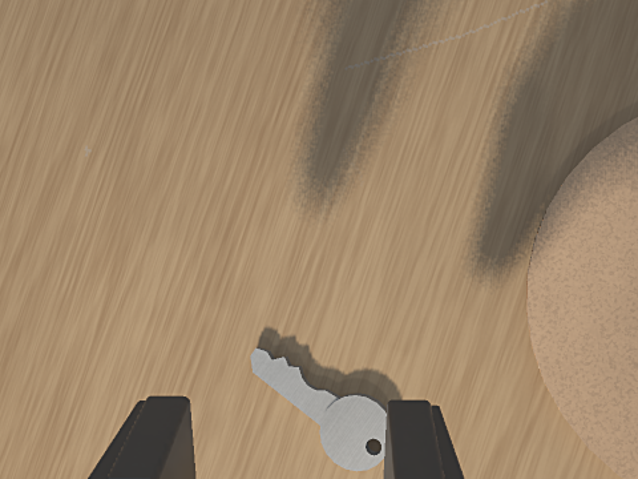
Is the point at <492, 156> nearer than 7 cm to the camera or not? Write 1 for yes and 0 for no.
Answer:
0
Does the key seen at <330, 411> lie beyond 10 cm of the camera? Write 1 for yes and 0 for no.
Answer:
1
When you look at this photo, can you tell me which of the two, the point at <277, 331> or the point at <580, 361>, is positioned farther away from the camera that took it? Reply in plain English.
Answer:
The point at <277, 331> lies farther out.
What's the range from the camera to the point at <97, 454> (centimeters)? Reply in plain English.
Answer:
The depth is 18.1 cm.
